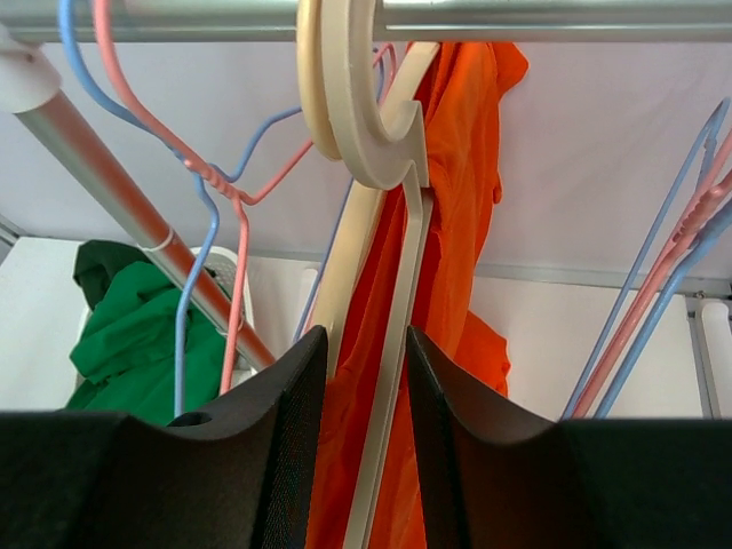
Q1. Which is the far one, point (x=611, y=485) or point (x=438, y=73)? Tell me briefly.
A1. Probably point (x=438, y=73).

Q2. In this picture, how far from the camera is point (x=70, y=368)? Give it in mm. Tell me briefly.
A2. Roughly 666 mm.

Q3. Let me know the depth of point (x=462, y=66). Give it in mm. Tell me briefly.
A3. Depth: 242 mm.

Q4. For point (x=430, y=192) and point (x=327, y=452), how much farther from the camera is the first? Give it in mm. Tell me briefly.
A4. About 40 mm.

Q5. Length of the straight line joining point (x=462, y=66) and point (x=438, y=73)? Give it in mm. Tell me briefly.
A5. I get 18 mm.

Q6. Depth reading at point (x=327, y=208)? Give it in mm. Tell me briefly.
A6. Around 600 mm.

